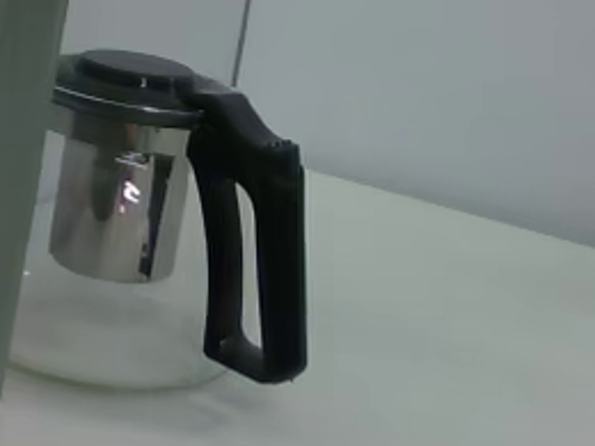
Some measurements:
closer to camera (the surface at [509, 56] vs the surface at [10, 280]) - The surface at [10, 280]
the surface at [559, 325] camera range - 74 centimetres
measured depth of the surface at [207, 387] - 57 centimetres
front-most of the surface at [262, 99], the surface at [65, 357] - The surface at [65, 357]
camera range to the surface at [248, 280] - 58 centimetres
